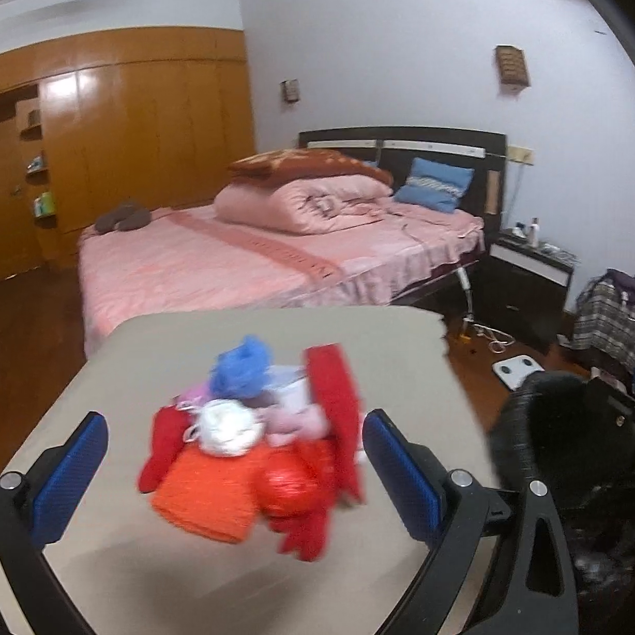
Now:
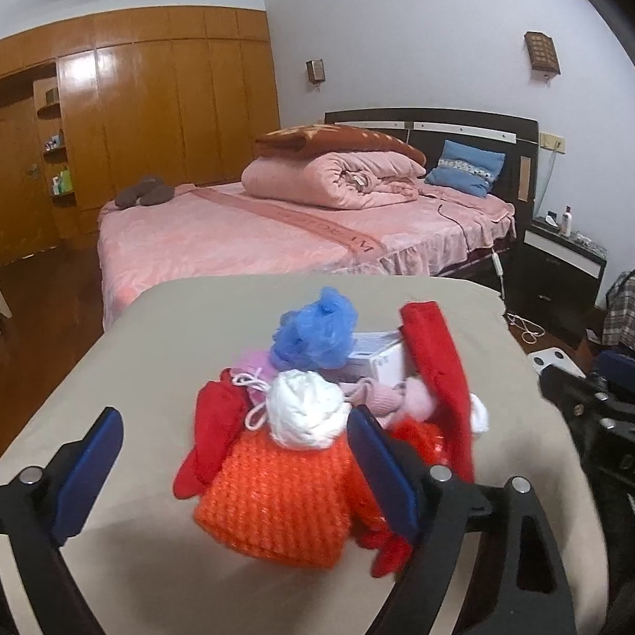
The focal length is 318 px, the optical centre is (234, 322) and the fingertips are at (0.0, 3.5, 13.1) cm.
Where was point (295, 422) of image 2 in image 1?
[213, 437]
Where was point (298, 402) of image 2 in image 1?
[217, 423]
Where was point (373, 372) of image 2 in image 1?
[281, 400]
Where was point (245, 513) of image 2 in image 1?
[185, 500]
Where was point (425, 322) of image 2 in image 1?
[325, 362]
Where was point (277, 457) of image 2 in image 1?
[207, 462]
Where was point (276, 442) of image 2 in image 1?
[204, 451]
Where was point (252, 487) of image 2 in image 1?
[190, 482]
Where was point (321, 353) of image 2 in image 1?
[239, 387]
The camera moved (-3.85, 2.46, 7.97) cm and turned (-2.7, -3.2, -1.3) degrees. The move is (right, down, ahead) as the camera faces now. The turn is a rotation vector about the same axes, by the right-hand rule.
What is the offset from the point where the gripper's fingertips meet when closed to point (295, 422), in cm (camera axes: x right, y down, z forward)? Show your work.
Match in image 1: (213, 437)
Lens distortion: too large to triangulate
Estimated depth ≈ 17.4 cm
Right of the camera ≈ 3.5 cm
Down from the camera ≈ 5.8 cm
From the fingertips = (right, down, depth) − fingertips = (3.5, 5.8, 17.4) − (0.0, 3.5, 13.1) = (3.5, 2.3, 4.3) cm
Between the fingers? no
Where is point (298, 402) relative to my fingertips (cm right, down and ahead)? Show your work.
Match in image 1: (217, 423)
Lens distortion: small
Without the rotation = (217, 423) rotated by (2.7, 3.2, 1.3) degrees = (233, 406)
Disparity in x = 233 − 298 = -65 px
Pixels from centre = 233 − 234 = -1 px
Depth = (focal length × move right − pixels from centre × move ahead) / disparity = (318 × (-3.85) − (-1) × 7.97) / (-65) = (-1224.3 − (-7.97)) / (-65) = -1216.33 / (-65) = 18.7 cm
Right of the camera ≈ 3.9 cm
Down from the camera ≈ 4.9 cm
From the fingertips = (right, down, depth) − fingertips = (3.9, 4.9, 18.7) − (0.0, 3.5, 13.1) = (3.9, 1.4, 5.6) cm
Between the fingers? no
